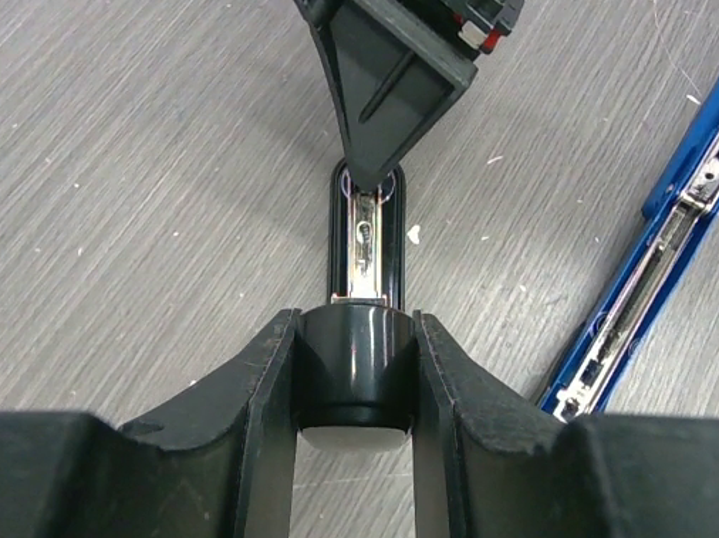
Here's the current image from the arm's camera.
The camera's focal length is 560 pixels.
Looking through the camera, the point at (x=361, y=114) is about 23.3 cm away.
The range from the camera to the point at (x=276, y=182) is 31.5 cm.
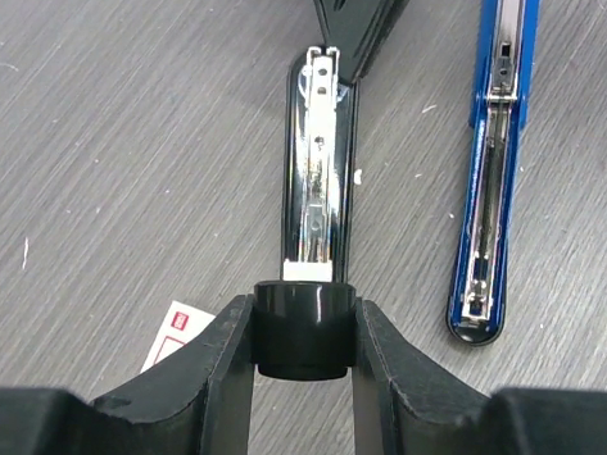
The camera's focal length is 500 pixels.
Looking through the camera, the point at (x=163, y=154) is about 36.3 cm away.
The range from the camera to the point at (x=245, y=165) is 34.2 cm.
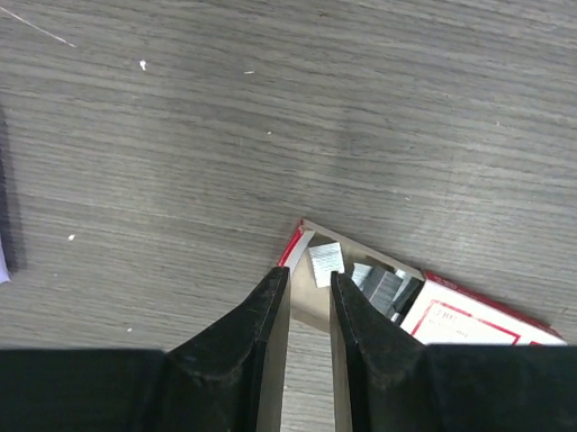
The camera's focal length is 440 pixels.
Looking through the camera, the point at (x=471, y=309) is about 17.0 cm away.
The range from the camera to the point at (x=244, y=86) is 15.8 cm.
